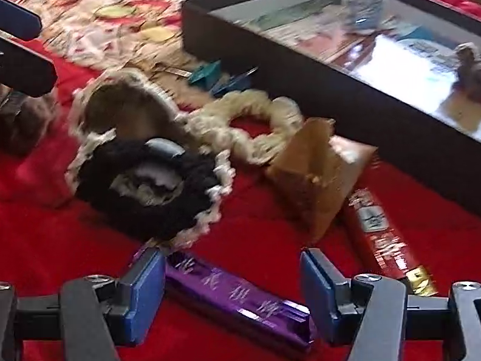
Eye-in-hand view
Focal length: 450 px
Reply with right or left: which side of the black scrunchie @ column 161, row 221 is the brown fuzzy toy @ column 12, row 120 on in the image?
left
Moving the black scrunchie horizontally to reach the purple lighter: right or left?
right
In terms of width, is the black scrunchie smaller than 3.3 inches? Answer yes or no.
yes
